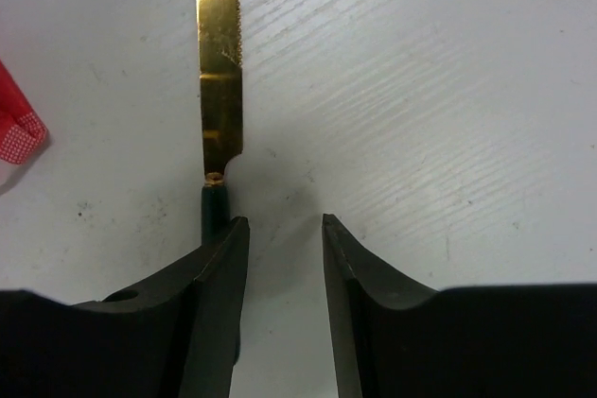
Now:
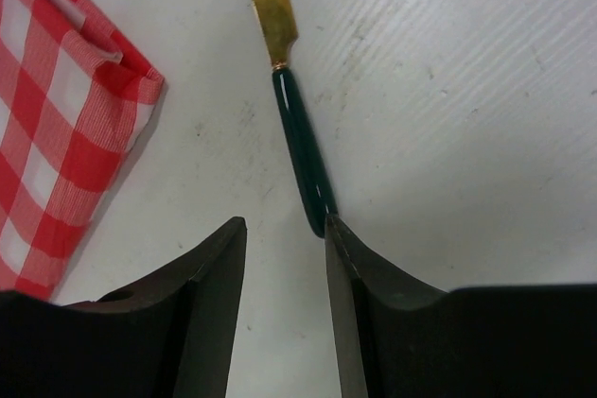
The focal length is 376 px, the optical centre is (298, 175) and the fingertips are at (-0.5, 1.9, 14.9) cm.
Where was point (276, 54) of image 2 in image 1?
[214, 164]
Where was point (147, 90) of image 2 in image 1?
[18, 145]
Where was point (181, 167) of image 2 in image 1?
[40, 245]
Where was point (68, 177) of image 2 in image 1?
out of view
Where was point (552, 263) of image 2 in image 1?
out of view
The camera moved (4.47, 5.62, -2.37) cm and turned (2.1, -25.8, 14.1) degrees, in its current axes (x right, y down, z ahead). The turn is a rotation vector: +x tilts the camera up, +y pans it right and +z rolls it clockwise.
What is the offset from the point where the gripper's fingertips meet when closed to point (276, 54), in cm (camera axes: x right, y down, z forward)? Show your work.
Same point in image 1: (214, 164)
Lens distortion: small
With the camera's turn undone = (214, 164) rotated by (-2.1, 25.8, -14.1) degrees = (386, 178)
Shift in y = 178 - 54 = 124 px
Pixels from centre = 178 - 175 = 3 px
Depth = (focal length × move down - pixels from centre × move ahead) / shift = (376 × 5.62 - 3 × (-2.37)) / 124 = (2113.12 - (-7.11)) / 124 = 2120.23 / 124 = 17.1 cm
Right of the camera = (x - centre x) × depth / focal length = (276 - 298) × 17.1 / 376 = -1.0 cm
Down from the camera = (y - centre y) × depth / focal length = (54 - 175) × 17.1 / 376 = -5.5 cm
Offset = (right, down, depth) - fingertips = (-1.0, -5.5, 17.1) - (-0.5, 1.9, 14.9) = (-0.5, -7.4, 2.2) cm
Between the fingers? no
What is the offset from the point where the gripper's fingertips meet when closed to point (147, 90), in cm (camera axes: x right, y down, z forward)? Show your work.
Same point in image 1: (18, 145)
Lens distortion: small
With the camera's turn undone = (18, 145) rotated by (-2.1, 25.8, -14.1) degrees = (227, 201)
Shift in y = 201 - 90 = 111 px
Pixels from centre = 201 - 175 = 26 px
Depth = (focal length × move down - pixels from centre × move ahead) / shift = (376 × 5.62 - 26 × (-2.37)) / 111 = (2113.12 - (-61.62)) / 111 = 2174.74 / 111 = 19.6 cm
Right of the camera = (x - centre x) × depth / focal length = (147 - 298) × 19.6 / 376 = -7.9 cm
Down from the camera = (y - centre y) × depth / focal length = (90 - 175) × 19.6 / 376 = -4.4 cm
Offset = (right, down, depth) - fingertips = (-7.9, -4.4, 19.6) - (-0.5, 1.9, 14.9) = (-7.4, -6.3, 4.7) cm
Between the fingers? no
